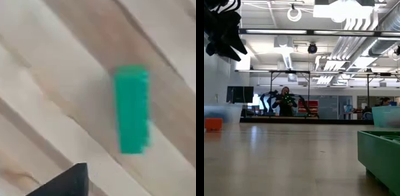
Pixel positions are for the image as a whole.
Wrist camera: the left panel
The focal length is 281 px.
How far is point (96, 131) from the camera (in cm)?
25.6
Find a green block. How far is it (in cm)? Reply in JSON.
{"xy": [130, 109], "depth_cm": 21.0}
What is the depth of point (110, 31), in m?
0.22
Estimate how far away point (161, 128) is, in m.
0.25
